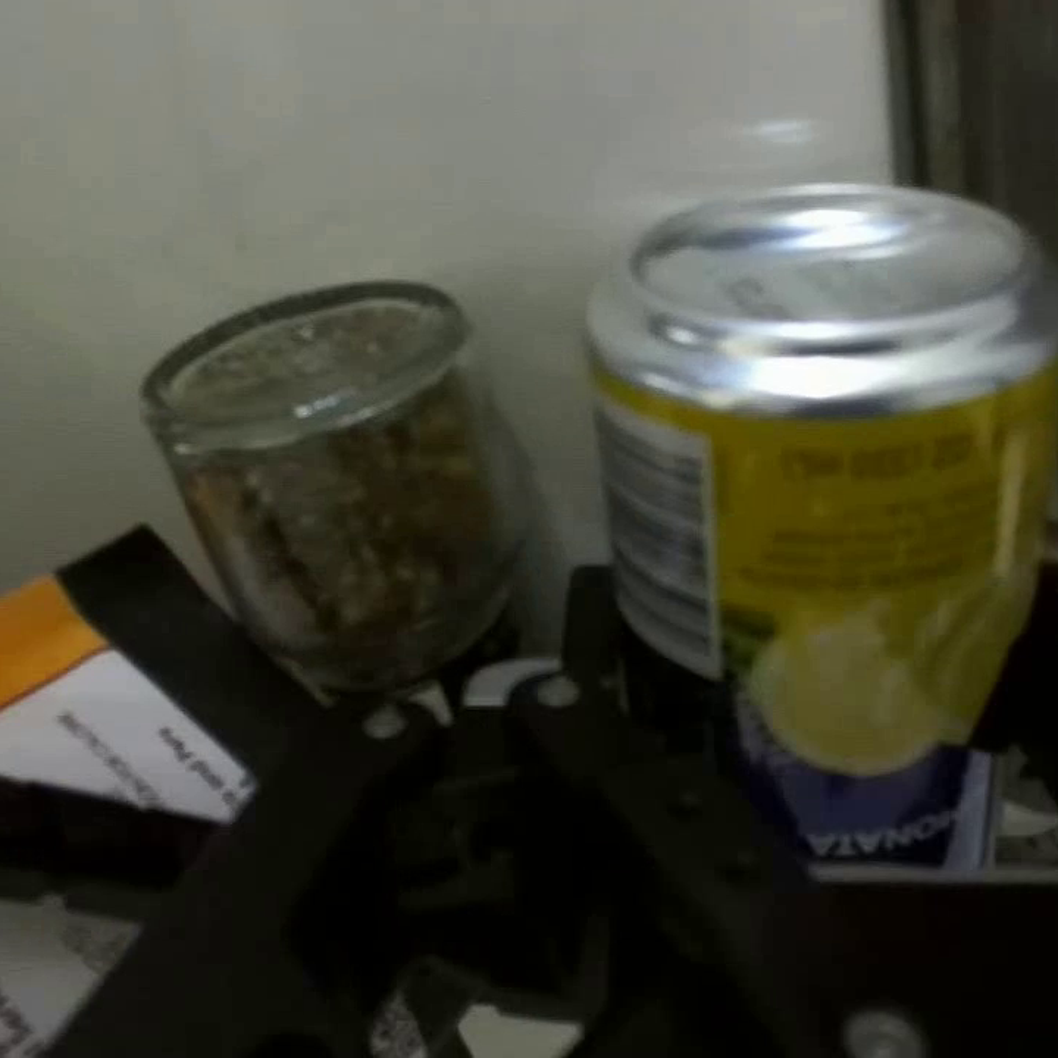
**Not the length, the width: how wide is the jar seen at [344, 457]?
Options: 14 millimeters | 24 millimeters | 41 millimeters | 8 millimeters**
41 millimeters

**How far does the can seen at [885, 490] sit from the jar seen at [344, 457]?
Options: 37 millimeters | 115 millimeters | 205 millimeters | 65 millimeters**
65 millimeters

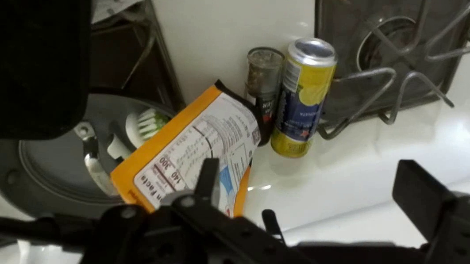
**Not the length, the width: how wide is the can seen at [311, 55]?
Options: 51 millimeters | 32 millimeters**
51 millimeters

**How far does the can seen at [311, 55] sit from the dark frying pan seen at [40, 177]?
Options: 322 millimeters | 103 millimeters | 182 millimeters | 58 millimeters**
322 millimeters

